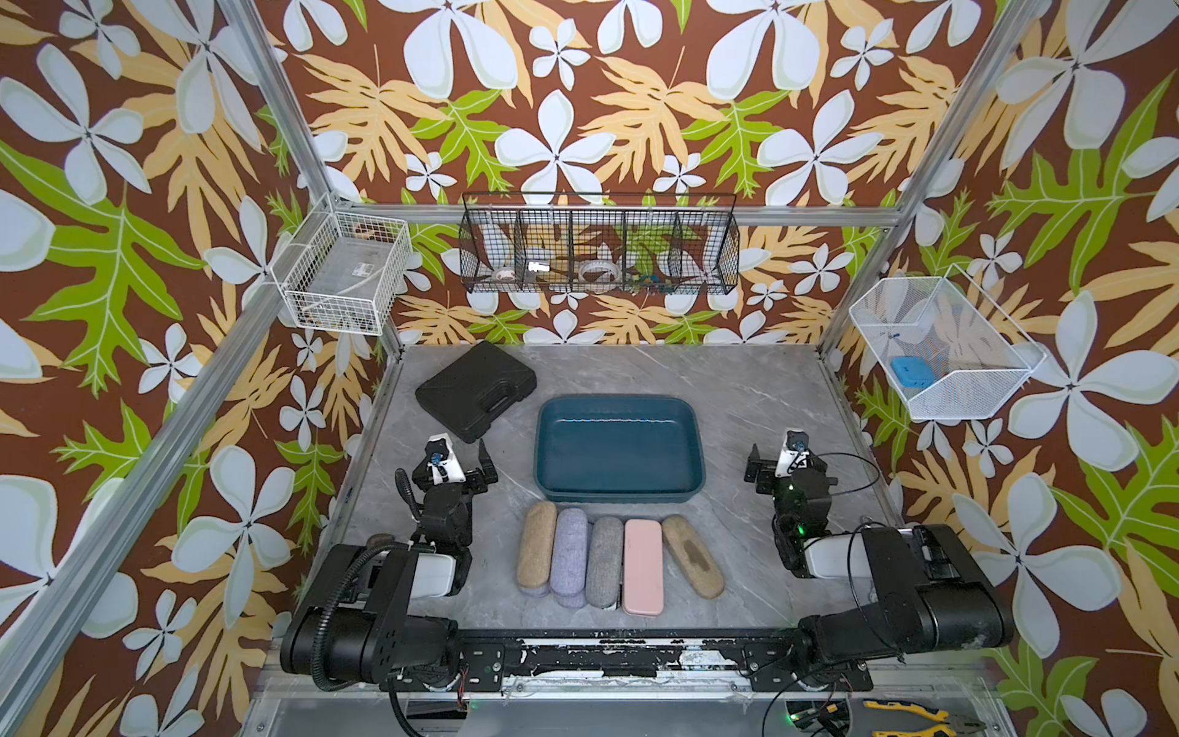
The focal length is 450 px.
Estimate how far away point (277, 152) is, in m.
0.805
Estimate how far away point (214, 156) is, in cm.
65.8
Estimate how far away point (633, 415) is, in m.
1.080
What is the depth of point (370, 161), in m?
0.880
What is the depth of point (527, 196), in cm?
93.8
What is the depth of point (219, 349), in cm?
65.7
